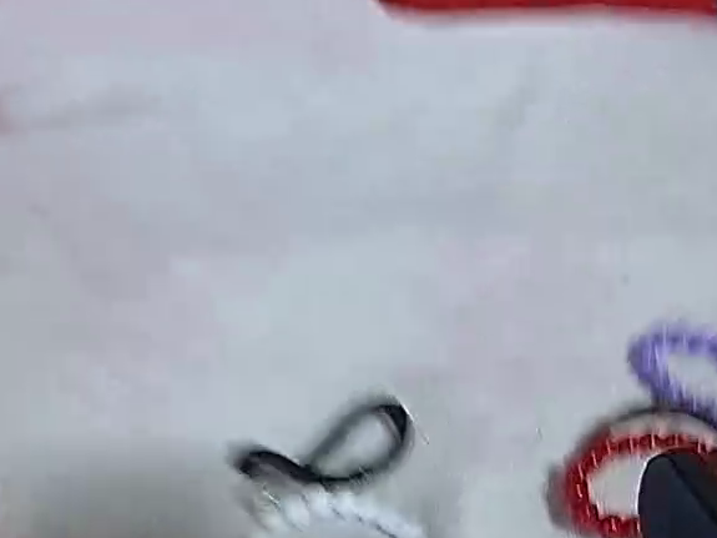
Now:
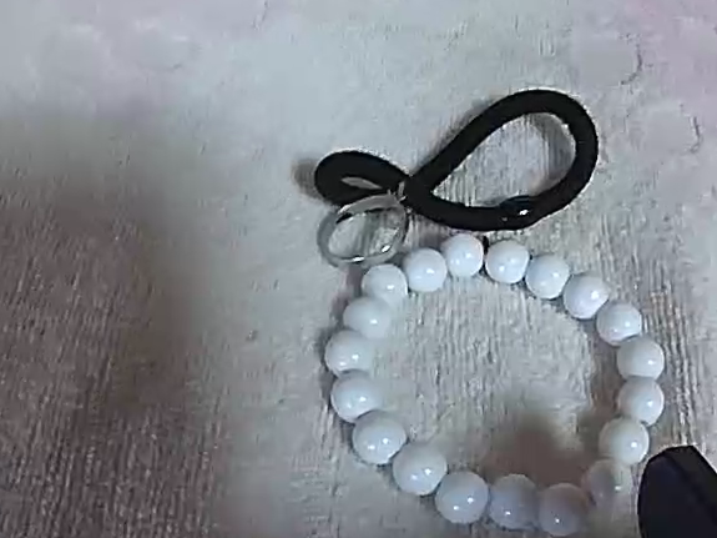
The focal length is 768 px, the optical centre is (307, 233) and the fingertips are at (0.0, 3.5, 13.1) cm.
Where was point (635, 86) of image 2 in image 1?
[453, 384]
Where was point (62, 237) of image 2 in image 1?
[92, 493]
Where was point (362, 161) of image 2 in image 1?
[266, 454]
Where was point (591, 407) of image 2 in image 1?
out of view
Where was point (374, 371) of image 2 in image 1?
out of view
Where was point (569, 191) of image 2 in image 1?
[390, 459]
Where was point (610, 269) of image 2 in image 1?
[411, 501]
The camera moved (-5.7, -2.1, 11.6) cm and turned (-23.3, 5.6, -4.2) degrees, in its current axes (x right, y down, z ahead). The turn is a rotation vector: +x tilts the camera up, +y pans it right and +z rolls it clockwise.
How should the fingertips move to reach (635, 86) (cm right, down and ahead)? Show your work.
Same point in image 1: (453, 384)
Lens distortion: too large to triangulate
Estimated depth: about 18.4 cm
Right of the camera: about 8.5 cm
Down from the camera: about -3.8 cm
From the fingertips = (right, down, depth) - fingertips = (8.5, -3.8, 18.4) - (0.0, 3.5, 13.1) = (8.5, -7.3, 5.3) cm
Is that point where the fingertips would close? no
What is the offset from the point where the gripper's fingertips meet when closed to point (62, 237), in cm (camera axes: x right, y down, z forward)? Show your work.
Same point in image 1: (92, 493)
Lens distortion: too large to triangulate
Estimated depth: about 15.2 cm
Right of the camera: about -5.0 cm
Down from the camera: about 0.1 cm
From the fingertips = (right, down, depth) - fingertips = (-5.0, 0.1, 15.2) - (0.0, 3.5, 13.1) = (-5.0, -3.4, 2.1) cm
Is that point where the fingertips would close? no
